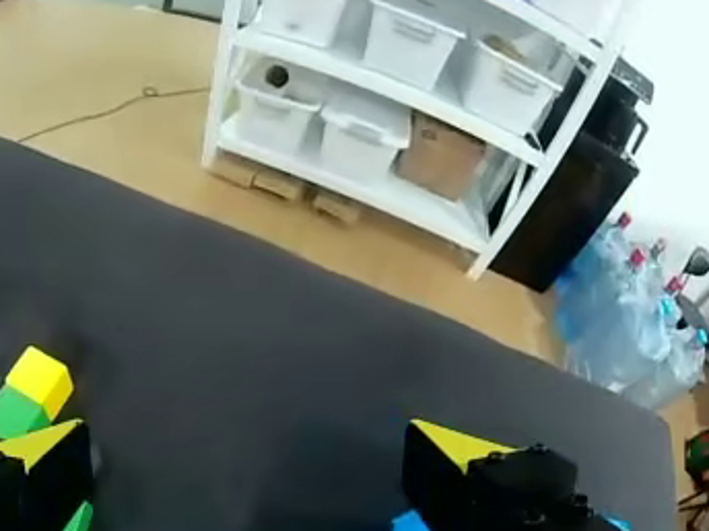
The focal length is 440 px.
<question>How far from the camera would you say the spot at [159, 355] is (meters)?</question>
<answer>0.268</answer>
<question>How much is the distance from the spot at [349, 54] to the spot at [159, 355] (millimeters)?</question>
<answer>1260</answer>
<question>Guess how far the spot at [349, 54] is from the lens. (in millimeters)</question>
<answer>1283</answer>
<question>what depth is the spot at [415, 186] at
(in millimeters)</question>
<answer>1637</answer>
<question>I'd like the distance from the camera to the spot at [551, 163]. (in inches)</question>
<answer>51.5</answer>
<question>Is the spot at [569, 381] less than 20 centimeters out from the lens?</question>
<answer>no</answer>
